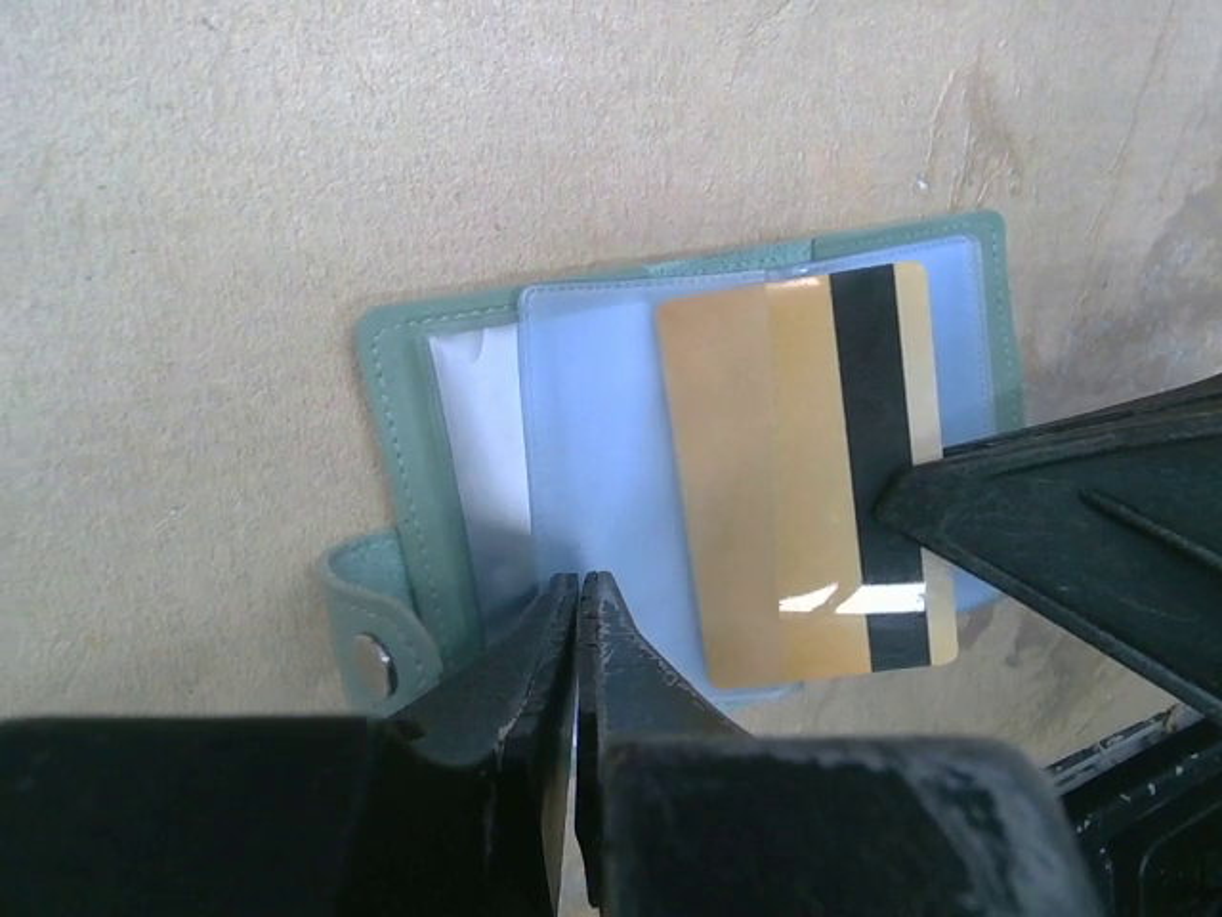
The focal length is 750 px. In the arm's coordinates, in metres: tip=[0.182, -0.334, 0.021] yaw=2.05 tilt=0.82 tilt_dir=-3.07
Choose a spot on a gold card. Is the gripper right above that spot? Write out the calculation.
Gold card: at (799, 381)
Spot straight below the gripper: (564, 580)
Offset right in the image ≈ 0.042 m
Offset up in the image ≈ 0.041 m
Image right, in the arm's axes = (cos(yaw), sin(yaw)) = (cos(2.05), sin(2.05)) = (-0.461, 0.887)
Image up, in the arm's axes = (-sin(yaw), cos(yaw)) = (-0.887, -0.461)
Move = offset right × image right + offset up × image up = 0.042 × (-0.461, 0.887) + 0.041 × (-0.887, -0.461) = (-0.056, 0.018) m
New position = tip + move = (0.182, -0.334) + (-0.056, 0.018) = (0.126, -0.316) m
Distance to move = √((-0.056)² + 0.018²) = 0.059 m
Lined up (within 0.02 m)? 0.059 ≥ 0.02, so no
